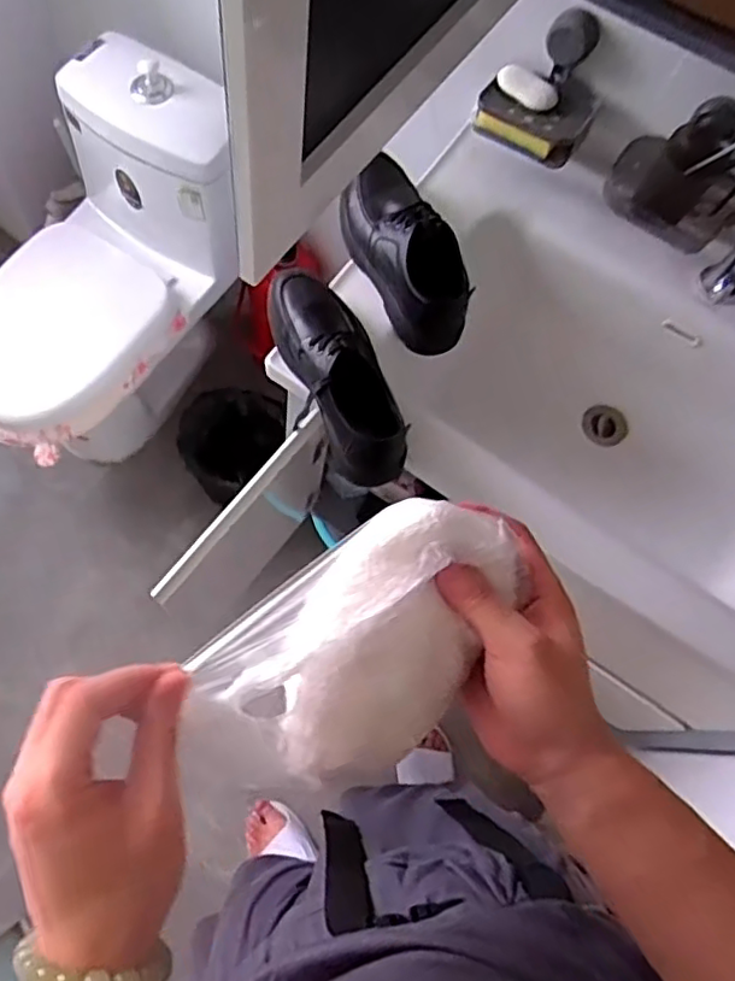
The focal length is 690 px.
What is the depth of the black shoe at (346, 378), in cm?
76.1
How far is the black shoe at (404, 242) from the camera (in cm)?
82.1
